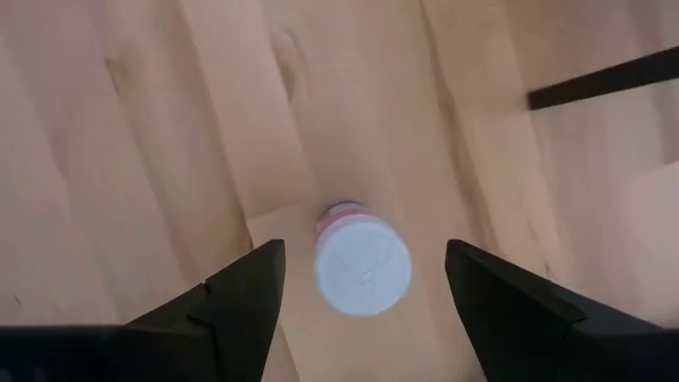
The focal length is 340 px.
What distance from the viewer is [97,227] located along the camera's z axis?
201 millimetres

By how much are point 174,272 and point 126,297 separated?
0.033 metres

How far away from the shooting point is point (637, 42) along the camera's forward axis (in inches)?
8.30

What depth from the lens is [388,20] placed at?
20.1cm

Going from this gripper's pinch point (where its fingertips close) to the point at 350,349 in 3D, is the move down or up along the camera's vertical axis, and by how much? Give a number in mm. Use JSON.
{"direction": "down", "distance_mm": 82}

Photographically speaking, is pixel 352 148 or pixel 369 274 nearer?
pixel 369 274

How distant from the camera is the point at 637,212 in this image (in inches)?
8.73

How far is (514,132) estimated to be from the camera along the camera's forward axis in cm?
21.2

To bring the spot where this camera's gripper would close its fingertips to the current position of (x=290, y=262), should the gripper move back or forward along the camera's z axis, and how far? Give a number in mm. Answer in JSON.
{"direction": "forward", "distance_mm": 102}

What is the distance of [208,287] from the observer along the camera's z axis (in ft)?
0.237

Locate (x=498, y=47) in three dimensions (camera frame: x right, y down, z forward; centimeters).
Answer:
(9.8, -8.8, 20.6)

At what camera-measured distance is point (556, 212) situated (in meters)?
0.220

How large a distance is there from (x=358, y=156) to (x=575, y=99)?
124mm

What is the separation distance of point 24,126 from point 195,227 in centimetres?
10.9

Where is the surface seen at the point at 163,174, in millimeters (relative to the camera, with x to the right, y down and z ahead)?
(-101, -11, 201)

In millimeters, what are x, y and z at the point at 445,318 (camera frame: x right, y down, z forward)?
(70, 81, 222)

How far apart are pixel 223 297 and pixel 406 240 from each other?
16.3 centimetres

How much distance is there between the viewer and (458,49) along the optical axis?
0.205 m

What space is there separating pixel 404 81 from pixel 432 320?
0.152 metres

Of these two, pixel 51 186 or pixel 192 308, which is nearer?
pixel 192 308

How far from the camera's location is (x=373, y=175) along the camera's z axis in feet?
0.687

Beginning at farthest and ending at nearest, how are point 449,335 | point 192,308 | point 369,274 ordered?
point 449,335 → point 369,274 → point 192,308

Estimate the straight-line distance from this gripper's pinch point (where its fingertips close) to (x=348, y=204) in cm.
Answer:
9.9

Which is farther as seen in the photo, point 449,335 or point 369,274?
point 449,335

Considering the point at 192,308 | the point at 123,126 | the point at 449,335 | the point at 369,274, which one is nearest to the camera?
the point at 192,308

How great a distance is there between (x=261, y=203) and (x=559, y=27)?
0.210 m

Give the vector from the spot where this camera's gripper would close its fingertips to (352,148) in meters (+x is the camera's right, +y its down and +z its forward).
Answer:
(-0.001, -0.046, 0.098)
